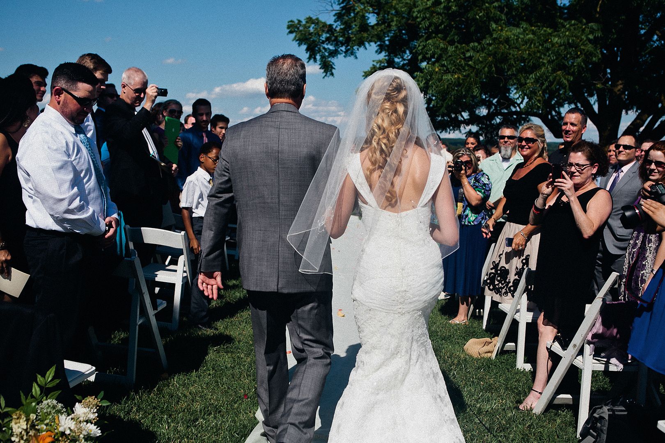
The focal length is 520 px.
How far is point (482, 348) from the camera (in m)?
5.160
